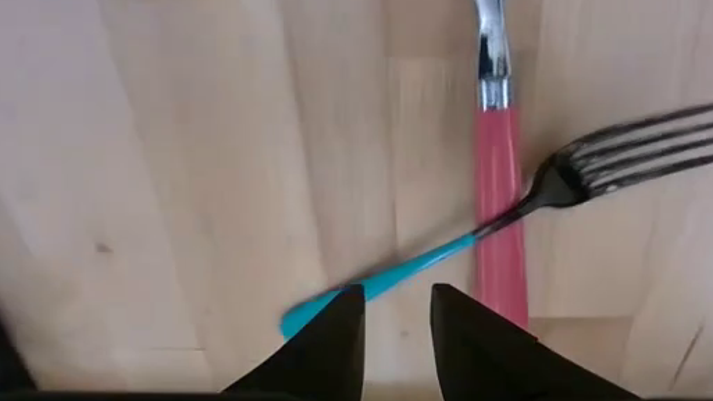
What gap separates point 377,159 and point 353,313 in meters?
0.087

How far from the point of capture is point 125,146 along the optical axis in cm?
17.0

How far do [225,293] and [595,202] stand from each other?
15.1cm

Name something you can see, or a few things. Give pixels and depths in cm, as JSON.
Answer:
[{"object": "blue-handled fork", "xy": [424, 261], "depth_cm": 17.0}, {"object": "pink-handled utensil", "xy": [501, 177], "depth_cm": 15.1}]

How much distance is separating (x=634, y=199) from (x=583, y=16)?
67 mm

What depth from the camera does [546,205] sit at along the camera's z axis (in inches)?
6.13

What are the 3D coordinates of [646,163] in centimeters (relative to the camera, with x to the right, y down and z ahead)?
(9.9, -1.3, 15.4)

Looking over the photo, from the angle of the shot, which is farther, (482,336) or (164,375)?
(164,375)

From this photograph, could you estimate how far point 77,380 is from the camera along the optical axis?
0.223 m

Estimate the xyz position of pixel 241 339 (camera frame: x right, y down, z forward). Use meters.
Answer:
(-0.053, 0.063, 0.203)

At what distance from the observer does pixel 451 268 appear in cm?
17.8

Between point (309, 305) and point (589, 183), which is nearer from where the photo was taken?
point (589, 183)

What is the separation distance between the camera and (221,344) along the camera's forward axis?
0.673ft

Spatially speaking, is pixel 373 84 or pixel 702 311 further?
pixel 702 311

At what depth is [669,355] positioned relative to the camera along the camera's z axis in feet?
0.606

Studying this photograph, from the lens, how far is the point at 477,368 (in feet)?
0.241

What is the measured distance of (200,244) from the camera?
7.25 inches
